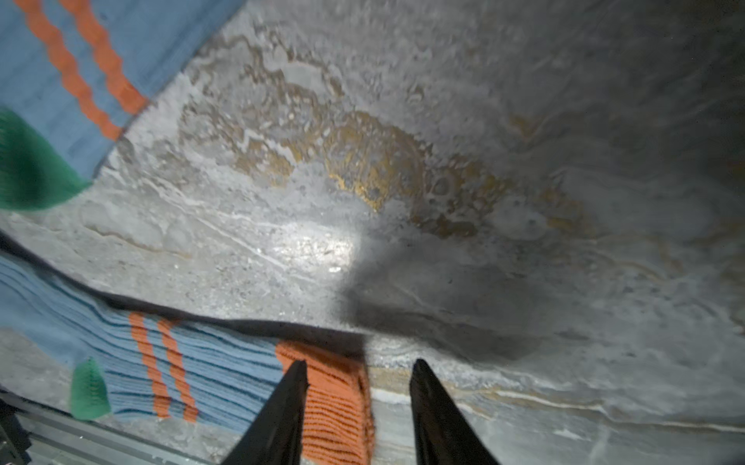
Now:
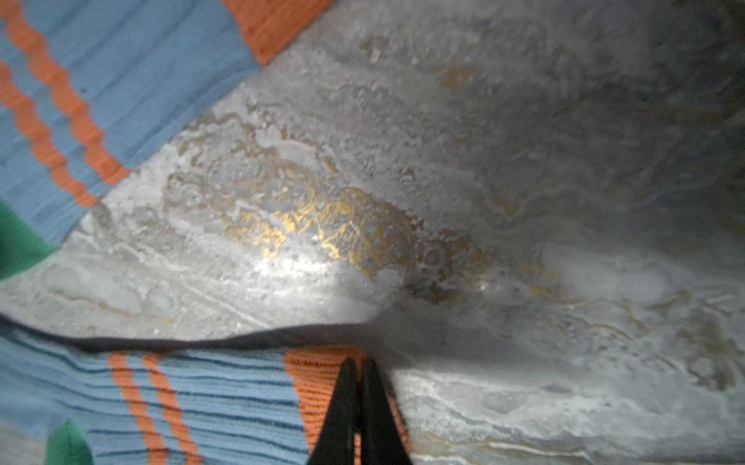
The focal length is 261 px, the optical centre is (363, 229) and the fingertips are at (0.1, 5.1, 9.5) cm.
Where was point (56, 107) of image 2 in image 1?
[80, 36]
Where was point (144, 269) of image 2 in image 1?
[164, 204]
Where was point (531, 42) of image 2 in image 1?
out of view
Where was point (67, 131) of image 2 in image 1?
[91, 61]
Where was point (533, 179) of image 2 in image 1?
[556, 92]
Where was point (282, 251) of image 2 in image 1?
[289, 183]
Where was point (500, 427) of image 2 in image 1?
[509, 374]
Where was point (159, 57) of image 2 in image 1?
out of view
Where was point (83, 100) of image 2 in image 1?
[103, 27]
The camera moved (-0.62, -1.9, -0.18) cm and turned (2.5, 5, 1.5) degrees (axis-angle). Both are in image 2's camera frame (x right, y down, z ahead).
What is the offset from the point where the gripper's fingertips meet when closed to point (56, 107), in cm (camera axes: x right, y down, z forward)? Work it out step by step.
In image 1: (80, 36)
Lens distortion: small
Without the rotation = (80, 36) rotated by (-2.5, -5, -1.5) degrees = (30, 42)
Disparity in y = 42 - 107 = -65 px
Pixels from centre = 42 - 229 = -187 px
Depth = (focal length · move down - pixels from centre · move ahead) / disparity = (261 · (-1.9) - (-187) · (-0.18)) / (-65) = (-495.9 - 33.66) / (-65) = -529.56 / (-65) = 8.1 cm
Right of the camera ≈ -9.5 cm
Down from the camera ≈ -3.6 cm
Offset = (right, down, depth) - fingertips = (-9.5, -3.6, 8.1) - (0.1, 5.1, 9.5) = (-9.6, -8.7, -1.4) cm
Is that point where the fingertips would close? no
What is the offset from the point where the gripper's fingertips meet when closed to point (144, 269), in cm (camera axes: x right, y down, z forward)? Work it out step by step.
In image 1: (164, 204)
Lens distortion: small
Without the rotation = (164, 204) rotated by (-2.5, -5, -1.5) degrees = (125, 220)
Disparity in y = 220 - 269 = -49 px
Pixels from centre = 220 - 229 = -9 px
Depth = (focal length · move down - pixels from centre · move ahead) / disparity = (261 · (-1.9) - (-9) · (-0.18)) / (-49) = (-495.9 - 1.62) / (-49) = -497.52 / (-49) = 10.2 cm
Right of the camera = (x - centre x) · depth / focal length = (144 - 363) · 10.2 / 261 = -8.6 cm
Down from the camera = (y - centre y) · depth / focal length = (269 - 229) · 10.2 / 261 = 1.6 cm
Offset = (right, down, depth) - fingertips = (-8.6, 1.6, 10.2) - (0.1, 5.1, 9.5) = (-8.7, -3.5, 0.7) cm
Is that point where the fingertips would close? no
